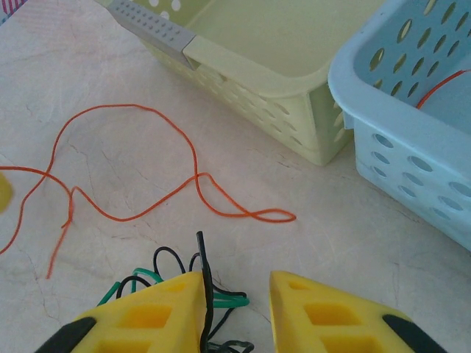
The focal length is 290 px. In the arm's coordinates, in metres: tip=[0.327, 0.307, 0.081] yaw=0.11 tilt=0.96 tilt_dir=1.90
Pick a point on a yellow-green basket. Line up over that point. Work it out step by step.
Yellow-green basket: pixel (257, 73)
Going straight down, the gripper lands at: (276, 300)
Gap right in the picture ≈ 0.015 m, after correcting for the viewing angle (in raw pixels, the point is left of the landing spot)
Gap up in the picture ≈ 0.070 m
Picture right, in the arm's axes = (cos(yaw), sin(yaw)) = (cos(0.11), sin(0.11)) = (0.994, 0.110)
Picture up, in the arm's axes = (-sin(yaw), cos(yaw)) = (-0.110, 0.994)
Move = gap right × picture right + gap up × picture up = 0.015 × (0.994, 0.110) + 0.070 × (-0.110, 0.994) = (0.007, 0.071) m
New position = tip + move = (0.327, 0.307) + (0.007, 0.071) = (0.334, 0.378) m
Distance to move = √(0.007² + 0.071²) = 0.071 m
Lined up to begin with (within 0.02 m)? 0.071 ≥ 0.02, so no
